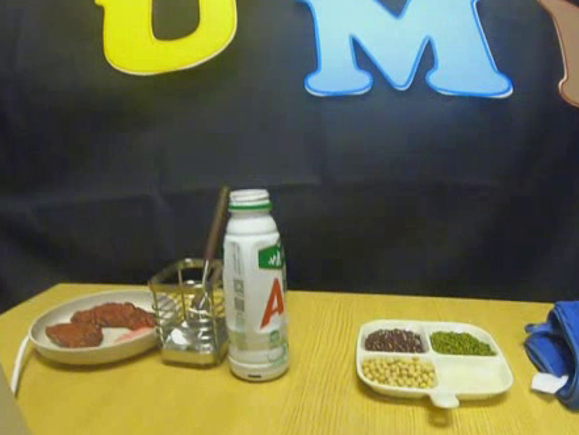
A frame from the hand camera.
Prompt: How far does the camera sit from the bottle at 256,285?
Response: Close to 14.7 inches.

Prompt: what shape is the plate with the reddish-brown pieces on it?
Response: it's an oval plate.

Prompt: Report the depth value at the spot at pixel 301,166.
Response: Somewhere near 29.0 inches.

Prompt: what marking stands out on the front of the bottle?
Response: there's a big red letter a on the front of it.

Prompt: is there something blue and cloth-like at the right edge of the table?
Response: yes, there's a folded blue cloth-like item at the right edge.

